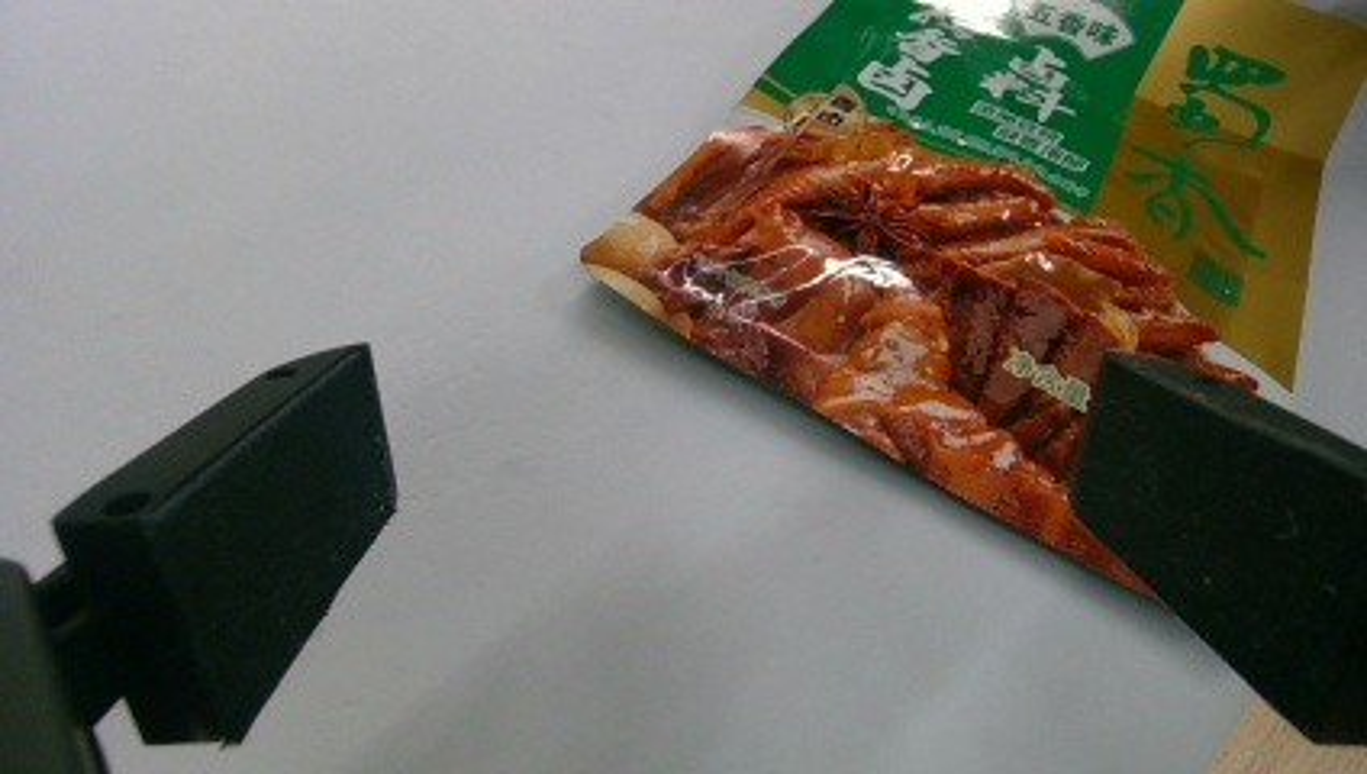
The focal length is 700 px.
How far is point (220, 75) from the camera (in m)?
0.230
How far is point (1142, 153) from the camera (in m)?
0.204
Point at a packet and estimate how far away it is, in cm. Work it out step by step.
Location: (997, 191)
Edges: (787, 46), (1297, 342)
Size in the image = √((1297 - 787)² + (342 - 46)²) = 590 px
Actual size ≈ 16.0 cm
Distance from the camera = focal length · actual size / size in the image = 700 · 16.0 / 590 = 19.0 cm
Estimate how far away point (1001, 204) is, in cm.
18.3
